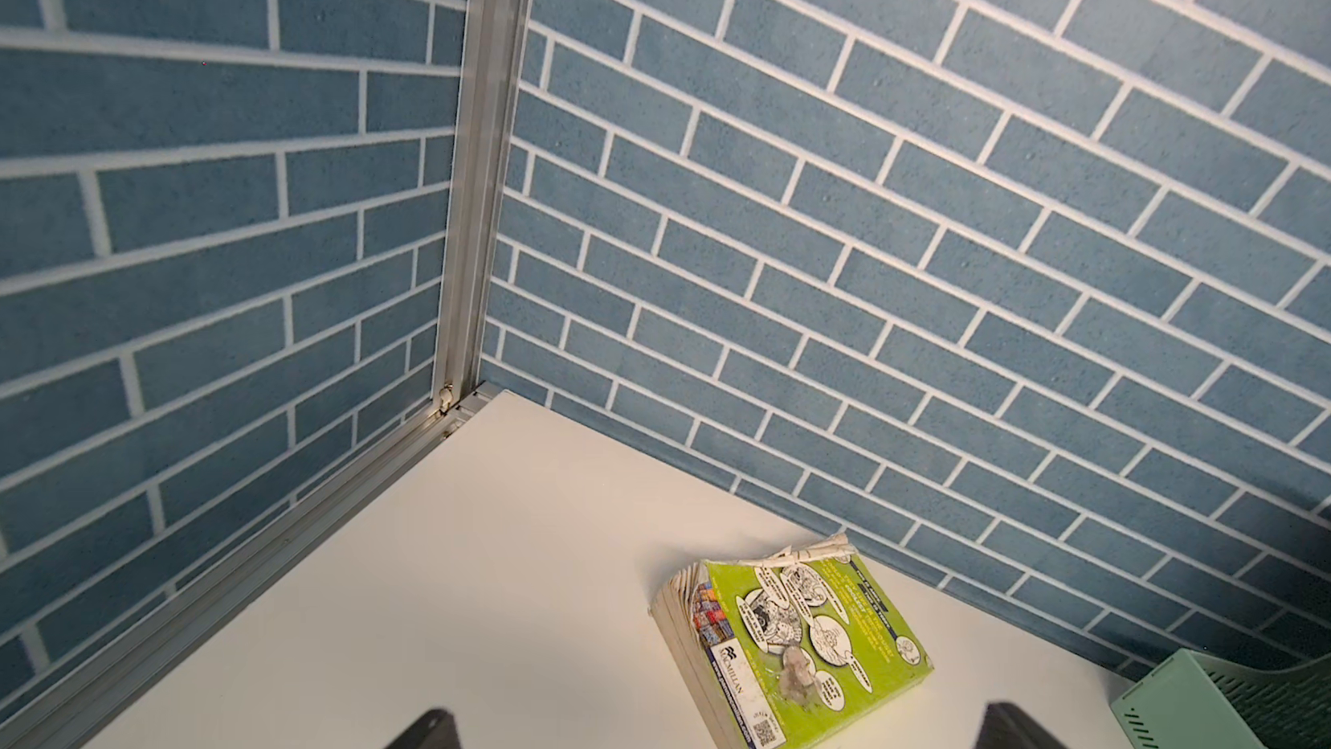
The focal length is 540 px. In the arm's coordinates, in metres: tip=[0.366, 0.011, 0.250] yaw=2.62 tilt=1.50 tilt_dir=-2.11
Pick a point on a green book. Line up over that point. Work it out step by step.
Green book: pixel (793, 643)
Where the gripper would land: below the image
Offset right in the image ≈ 0.134 m
Offset up in the image ≈ 0.190 m
Image right, in the arm's axes = (cos(yaw), sin(yaw)) = (cos(2.62), sin(2.62)) = (-0.867, 0.498)
Image up, in the arm's axes = (-sin(yaw), cos(yaw)) = (-0.498, -0.867)
Move = offset right × image right + offset up × image up = 0.134 × (-0.867, 0.498) + 0.190 × (-0.498, -0.867) = (-0.211, -0.098) m
Goal = tip + move = (0.366, 0.011) + (-0.211, -0.098) = (0.155, -0.087) m
Distance to move = √((-0.211)² + (-0.098)²) = 0.233 m
Lined up before the move (within 0.02 m)? 0.233 ≥ 0.02, so no
